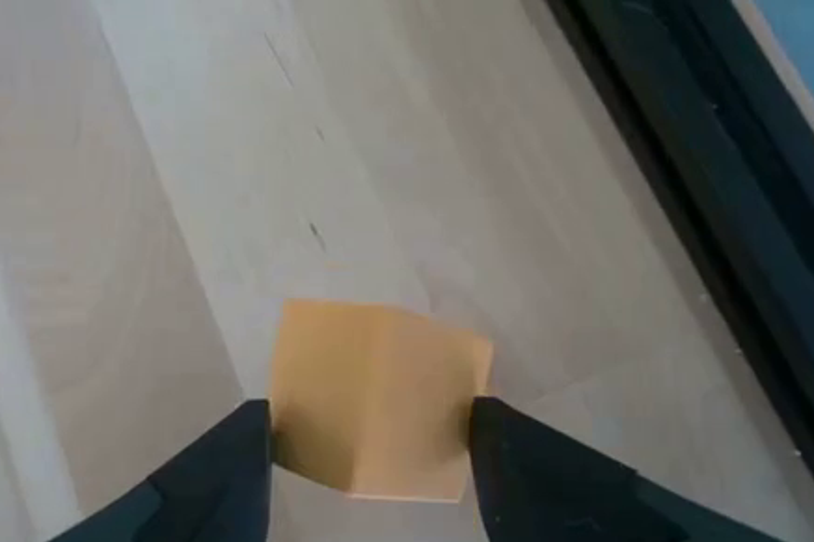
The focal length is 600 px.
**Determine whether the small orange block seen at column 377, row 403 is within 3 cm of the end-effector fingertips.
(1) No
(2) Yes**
2

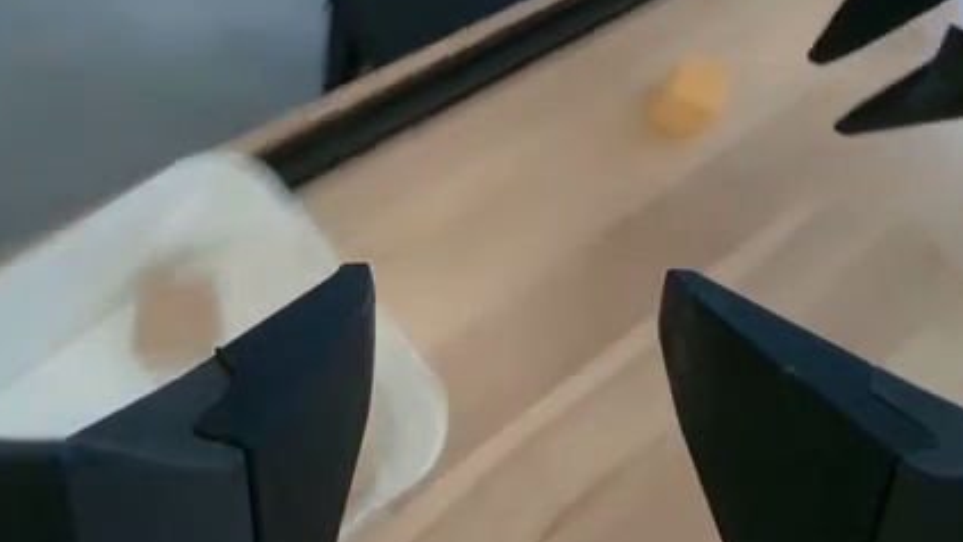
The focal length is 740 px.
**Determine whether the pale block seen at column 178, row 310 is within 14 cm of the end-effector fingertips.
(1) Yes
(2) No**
2

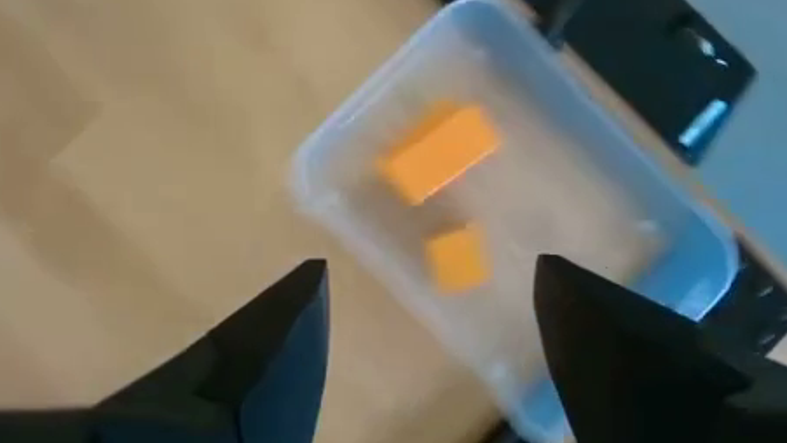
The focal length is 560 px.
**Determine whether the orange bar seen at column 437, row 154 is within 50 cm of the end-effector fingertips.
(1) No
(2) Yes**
2

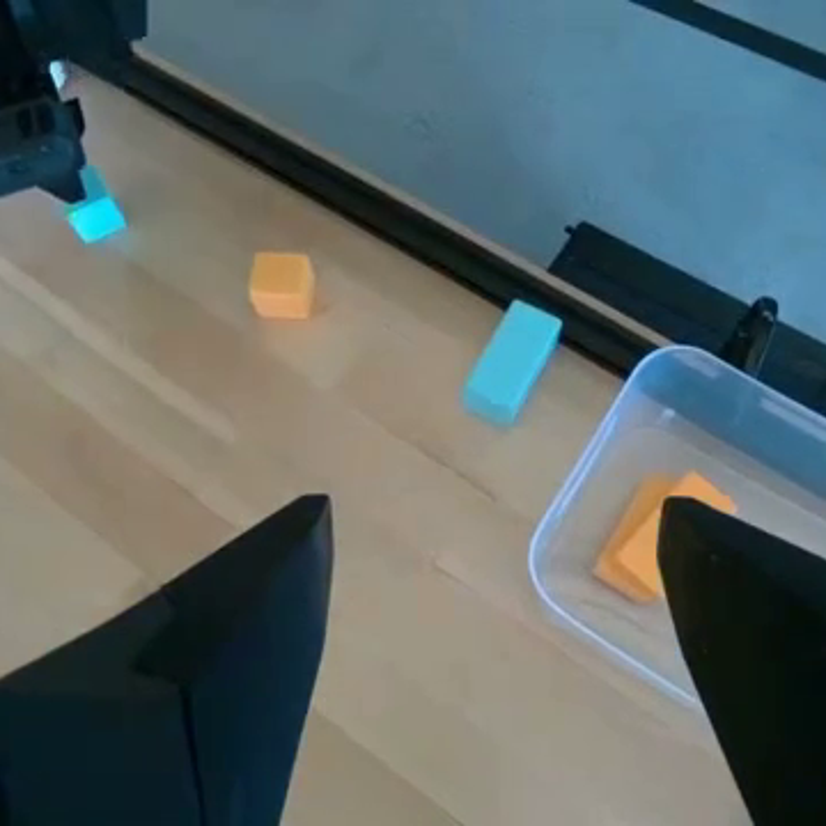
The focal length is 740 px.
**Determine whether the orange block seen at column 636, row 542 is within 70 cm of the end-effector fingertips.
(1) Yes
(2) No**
1

